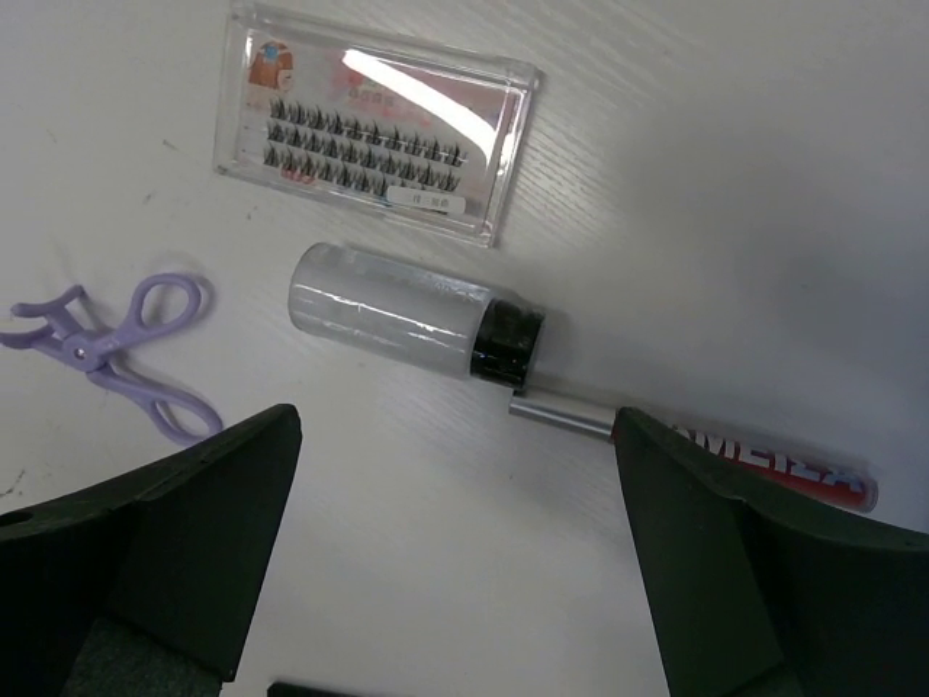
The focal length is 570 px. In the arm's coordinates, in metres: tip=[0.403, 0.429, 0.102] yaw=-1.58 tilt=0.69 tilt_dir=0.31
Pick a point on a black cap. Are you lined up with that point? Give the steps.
Black cap: at (507, 343)
Spot straight below the gripper: (498, 368)
Gap right in the image ≈ 0.003 m
Gap up in the image ≈ 0.009 m
Image right, in the arm's axes = (cos(yaw), sin(yaw)) = (cos(-1.58), sin(-1.58)) = (-0.009, -1.000)
Image up, in the arm's axes = (-sin(yaw), cos(yaw)) = (1.000, -0.009)
Move = gap right * image right + gap up * image up = 0.003 * (-0.009, -1.000) + 0.009 * (1.000, -0.009) = (0.009, -0.003) m
New position = tip + move = (0.403, 0.429) + (0.009, -0.003) = (0.412, 0.426) m
Length of the move = sqrt(0.009^2 + (-0.003)^2) = 0.009 m
Lined up (within 0.02 m)? 0.009 < 0.02, so yes
